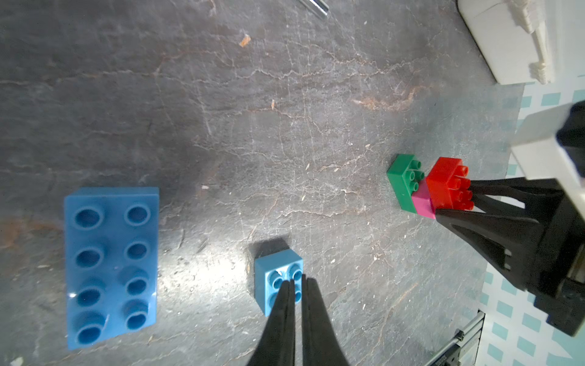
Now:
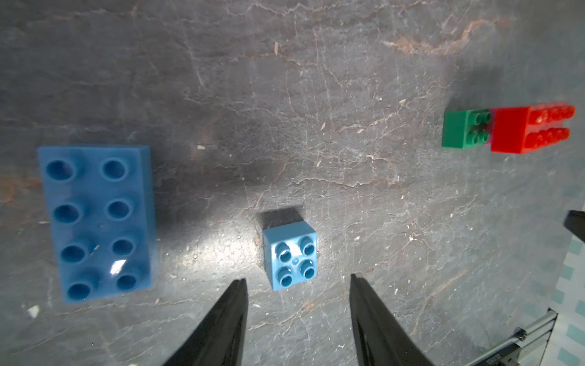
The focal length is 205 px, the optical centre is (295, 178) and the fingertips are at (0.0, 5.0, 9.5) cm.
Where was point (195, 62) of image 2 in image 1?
[205, 114]
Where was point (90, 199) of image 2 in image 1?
[109, 243]
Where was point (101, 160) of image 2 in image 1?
[127, 207]
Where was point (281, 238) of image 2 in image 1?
[273, 267]
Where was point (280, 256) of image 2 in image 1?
[273, 283]
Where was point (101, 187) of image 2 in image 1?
[122, 231]
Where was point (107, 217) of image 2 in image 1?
[126, 259]
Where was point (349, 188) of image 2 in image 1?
[327, 217]
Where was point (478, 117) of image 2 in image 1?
[413, 164]
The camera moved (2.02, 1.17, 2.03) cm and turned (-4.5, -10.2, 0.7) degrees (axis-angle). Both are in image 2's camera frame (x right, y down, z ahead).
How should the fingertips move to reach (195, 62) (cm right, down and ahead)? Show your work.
Match in image 1: (205, 114)
Lens distortion: small
With the camera's turn undone = (205, 114) rotated by (4.5, 10.2, -0.7) degrees = (243, 101)
Disparity in x = 243 - 195 = 48 px
Pixels from centre = 243 - 295 = -52 px
Depth = (focal length * move right - pixels from centre * move ahead) / disparity = (205 * 2.02 - (-52) * 2.03) / 48 = (414.1 - (-105.56)) / 48 = 519.66 / 48 = 10.8 cm
Right of the camera ~ -5.3 cm
Down from the camera ~ -5.8 cm
Offset = (right, down, depth) - fingertips = (-5.3, -5.8, 10.8) - (0.0, 5.0, 9.5) = (-5.3, -10.8, 1.3) cm
Between the fingers? no
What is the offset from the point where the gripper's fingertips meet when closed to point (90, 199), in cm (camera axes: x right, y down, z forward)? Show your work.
Match in image 1: (109, 243)
Lens distortion: small
With the camera's turn undone = (109, 243) rotated by (4.5, 10.2, -0.7) degrees = (170, 220)
Disparity in x = 170 - 90 = 80 px
Pixels from centre = 170 - 295 = -125 px
Depth = (focal length * move right - pixels from centre * move ahead) / disparity = (205 * 2.02 - (-125) * 2.03) / 80 = (414.1 - (-253.75)) / 80 = 667.85 / 80 = 8.3 cm
Right of the camera = (x - centre x) * depth / focal length = (90 - 295) * 8.3 / 205 = -8.3 cm
Down from the camera = (y - centre y) * depth / focal length = (199 - 178) * 8.3 / 205 = 0.9 cm
Offset = (right, down, depth) - fingertips = (-8.3, 0.9, 8.3) - (0.0, 5.0, 9.5) = (-8.3, -4.1, -1.2) cm
Between the fingers? no
